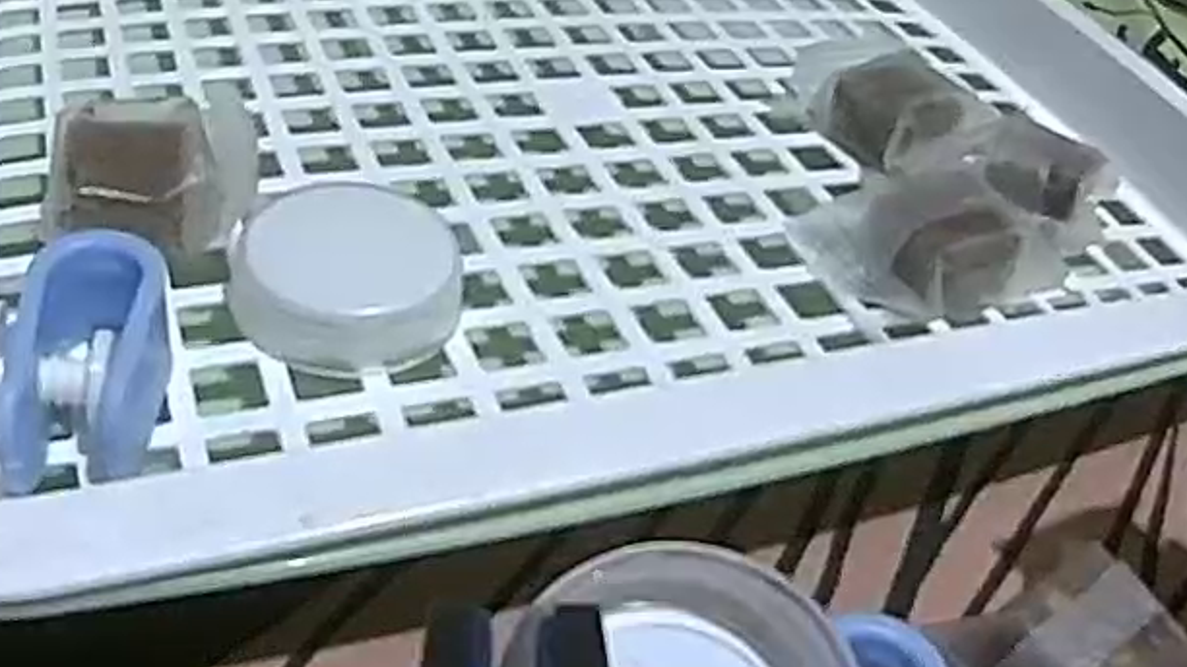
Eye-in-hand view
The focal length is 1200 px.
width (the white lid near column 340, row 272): 1.5 inches
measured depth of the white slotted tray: 11.8 inches
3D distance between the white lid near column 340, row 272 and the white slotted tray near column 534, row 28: 5.1 inches
